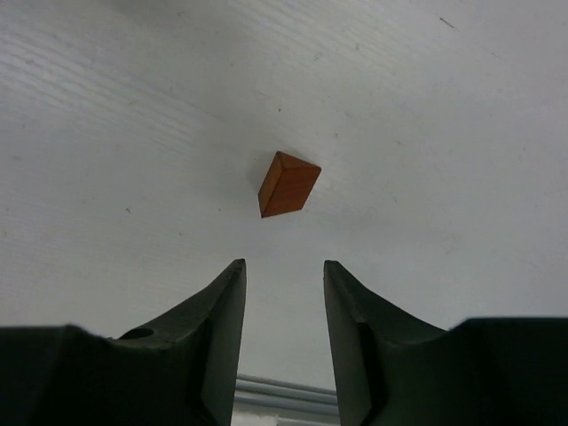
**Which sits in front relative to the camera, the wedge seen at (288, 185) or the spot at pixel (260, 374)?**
The wedge seen at (288, 185)

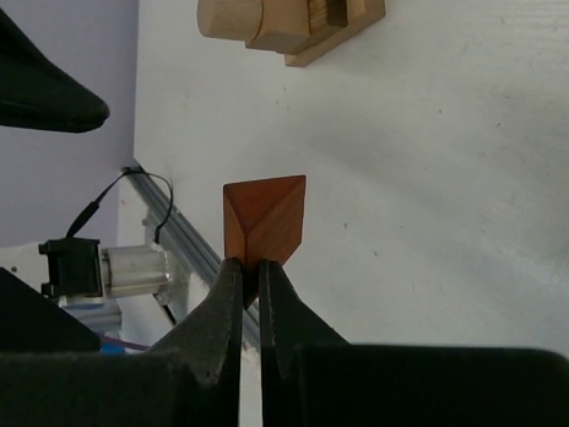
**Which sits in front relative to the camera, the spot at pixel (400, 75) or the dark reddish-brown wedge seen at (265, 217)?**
The dark reddish-brown wedge seen at (265, 217)

